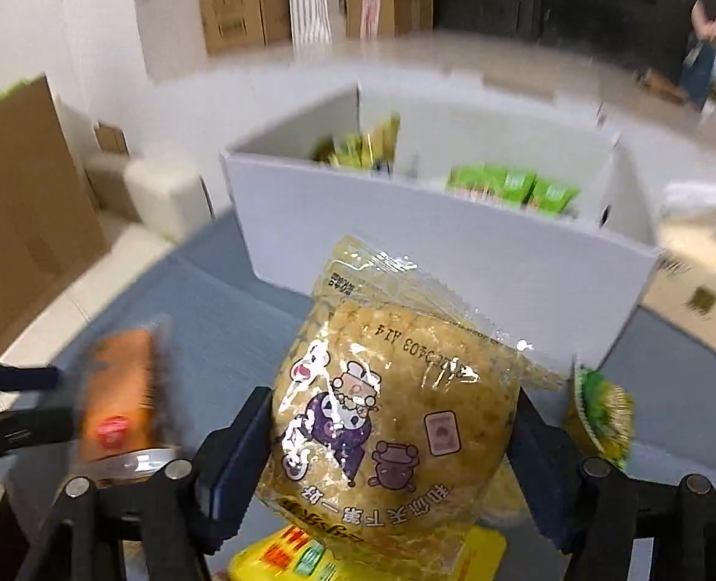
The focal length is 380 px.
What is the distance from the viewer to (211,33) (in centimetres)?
74.4

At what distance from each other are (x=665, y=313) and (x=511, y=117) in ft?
0.782

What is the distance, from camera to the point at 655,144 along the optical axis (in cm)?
29.7

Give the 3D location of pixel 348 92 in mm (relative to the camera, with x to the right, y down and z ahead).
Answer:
(-13, -217, 372)

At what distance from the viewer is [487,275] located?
220mm

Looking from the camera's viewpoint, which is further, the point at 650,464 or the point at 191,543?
the point at 650,464

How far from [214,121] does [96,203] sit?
73.3 cm

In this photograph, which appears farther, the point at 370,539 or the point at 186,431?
the point at 186,431

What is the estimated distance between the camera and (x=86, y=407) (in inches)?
7.87

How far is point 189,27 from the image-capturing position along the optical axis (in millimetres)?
709

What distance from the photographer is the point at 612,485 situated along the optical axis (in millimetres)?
59

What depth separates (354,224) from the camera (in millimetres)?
244

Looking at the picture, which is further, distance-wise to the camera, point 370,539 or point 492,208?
point 492,208

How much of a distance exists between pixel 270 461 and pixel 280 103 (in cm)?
59.0

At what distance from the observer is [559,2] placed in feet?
1.972

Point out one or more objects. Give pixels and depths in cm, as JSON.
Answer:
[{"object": "white box", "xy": [452, 249], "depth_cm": 22.0}, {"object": "round rice cake", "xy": [392, 409], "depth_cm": 9.5}, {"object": "blue bench", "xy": [220, 336], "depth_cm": 27.5}]

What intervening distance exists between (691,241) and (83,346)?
52.4cm

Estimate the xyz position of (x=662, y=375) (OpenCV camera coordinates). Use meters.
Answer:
(0.229, 0.065, 0.211)
